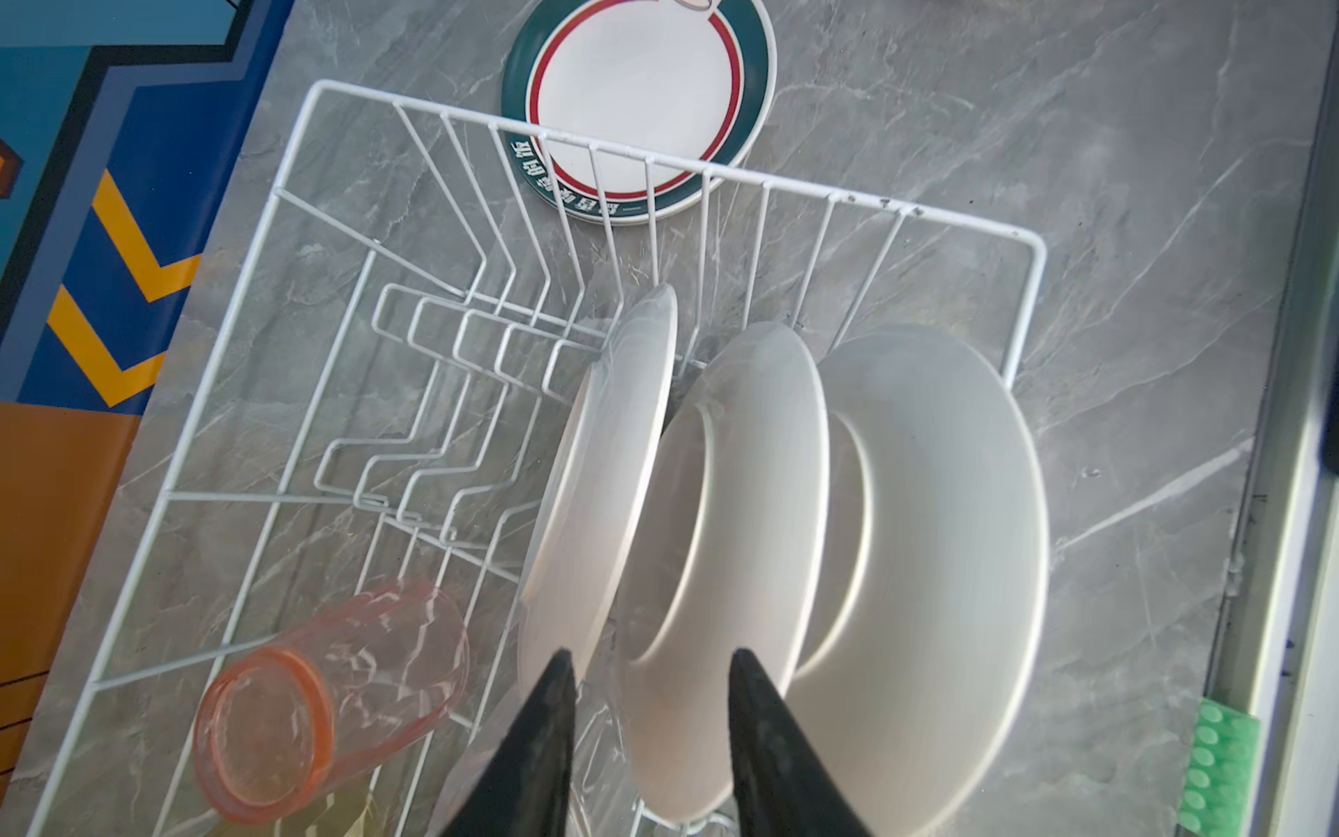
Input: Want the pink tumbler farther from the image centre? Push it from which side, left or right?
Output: right
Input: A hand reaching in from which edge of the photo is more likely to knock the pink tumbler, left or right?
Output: left
